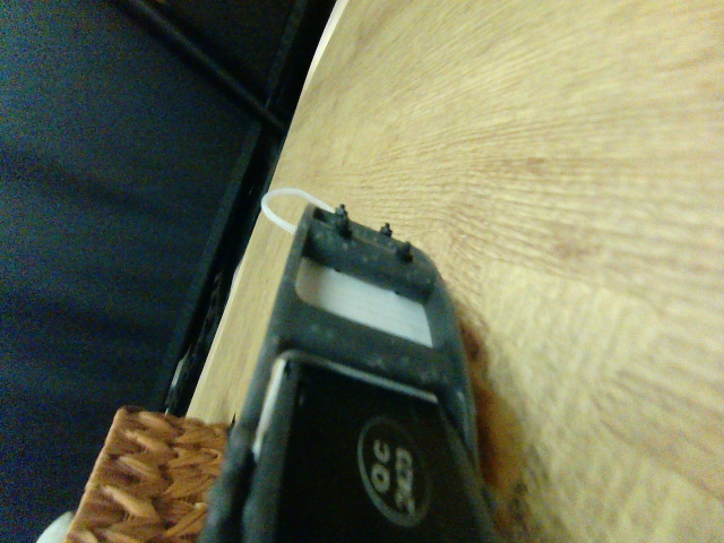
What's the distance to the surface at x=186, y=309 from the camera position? Around 62.5 cm
